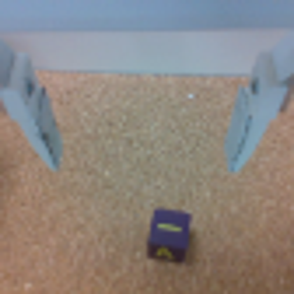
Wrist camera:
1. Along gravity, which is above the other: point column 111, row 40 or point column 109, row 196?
point column 111, row 40
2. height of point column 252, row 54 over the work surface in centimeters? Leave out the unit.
3.1
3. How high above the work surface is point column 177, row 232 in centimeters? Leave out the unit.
3.5
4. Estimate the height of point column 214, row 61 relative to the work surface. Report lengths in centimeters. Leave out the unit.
2.0
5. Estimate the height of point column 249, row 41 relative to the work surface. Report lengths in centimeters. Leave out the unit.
4.7
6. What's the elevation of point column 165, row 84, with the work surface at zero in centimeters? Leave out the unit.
0.0
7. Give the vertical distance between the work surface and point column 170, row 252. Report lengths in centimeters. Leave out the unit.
2.3
